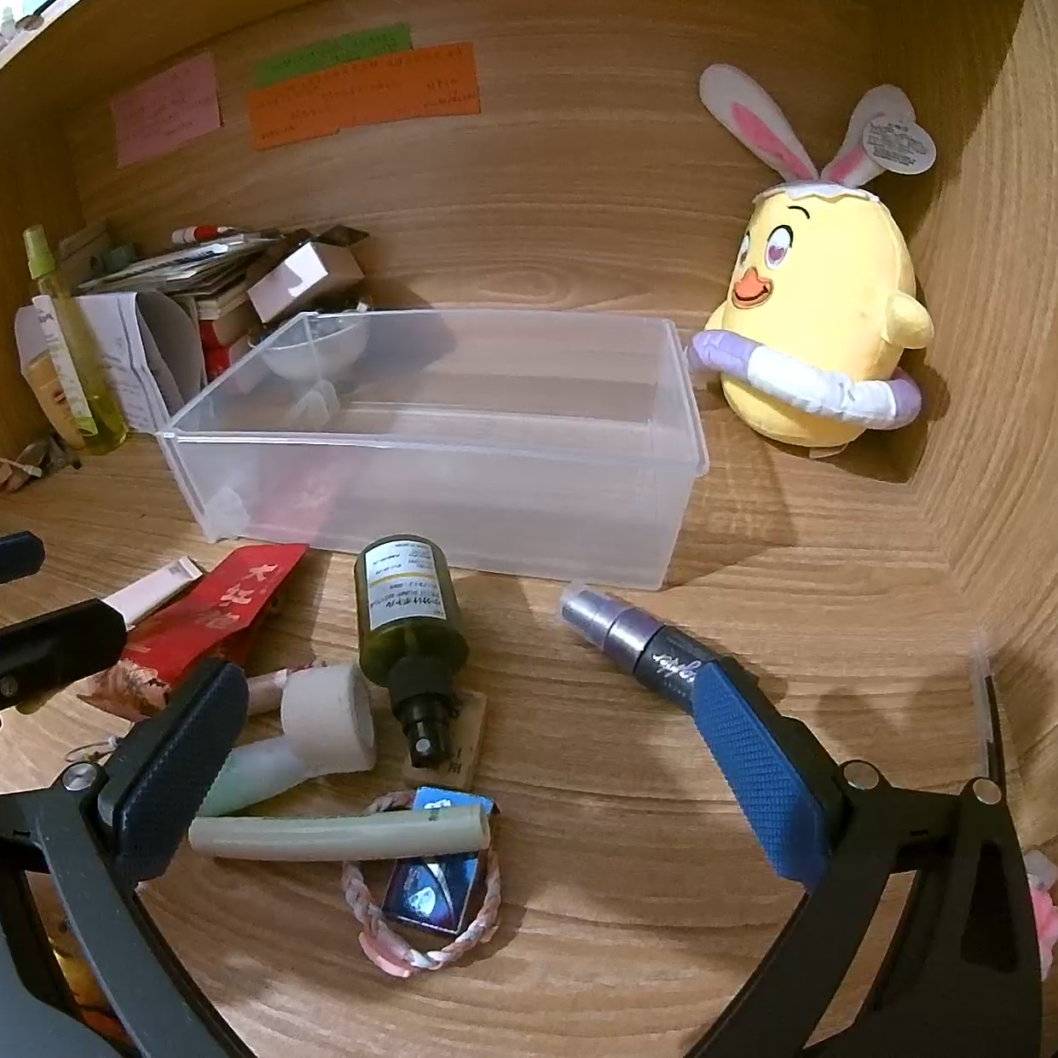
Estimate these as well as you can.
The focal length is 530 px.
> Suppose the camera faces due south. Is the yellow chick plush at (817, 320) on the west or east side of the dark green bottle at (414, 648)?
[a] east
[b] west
b
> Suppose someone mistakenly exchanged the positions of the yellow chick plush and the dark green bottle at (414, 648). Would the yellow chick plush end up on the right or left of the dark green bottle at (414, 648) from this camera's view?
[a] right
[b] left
b
